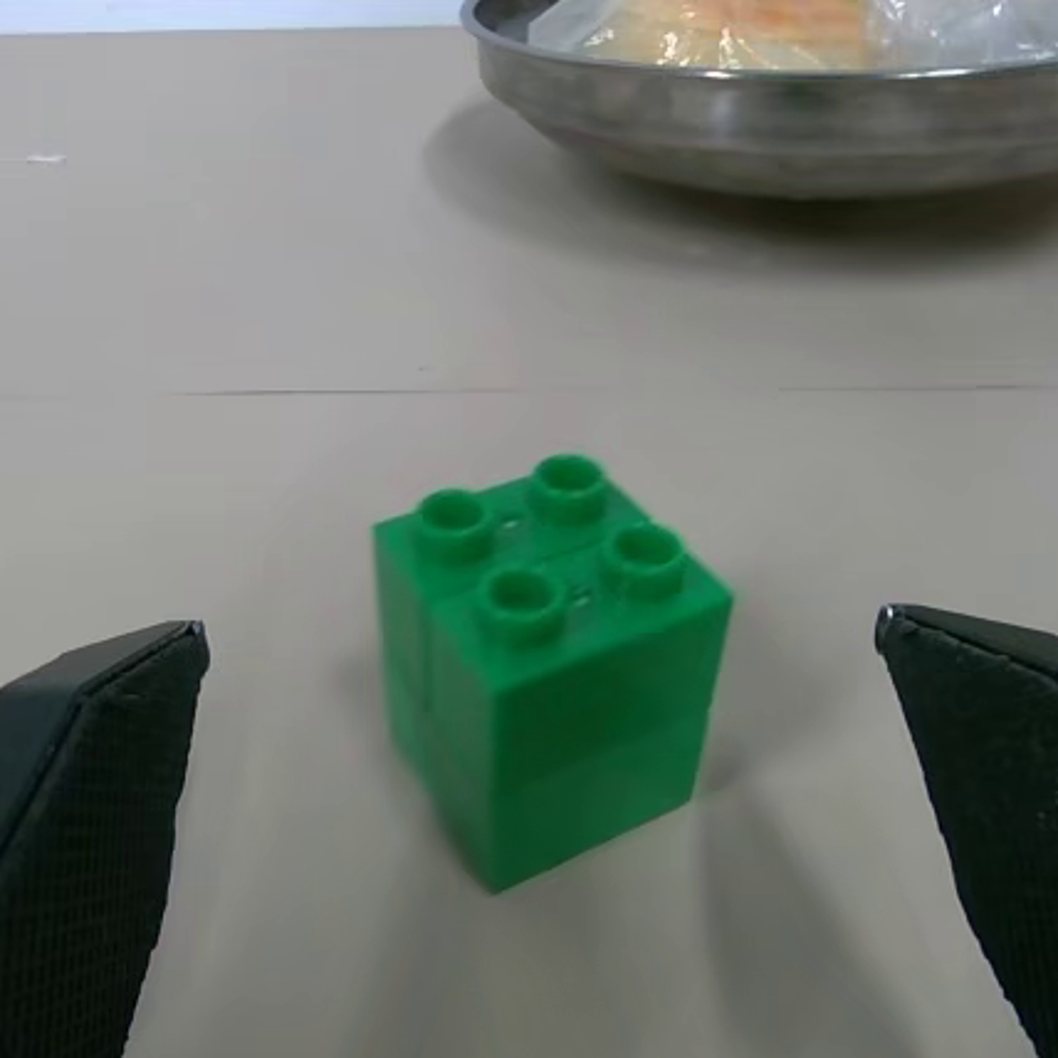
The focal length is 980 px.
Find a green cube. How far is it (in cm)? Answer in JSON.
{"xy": [547, 653], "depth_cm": 10.8}
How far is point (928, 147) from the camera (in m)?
0.23
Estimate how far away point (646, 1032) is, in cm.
11.4
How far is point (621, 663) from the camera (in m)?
0.11
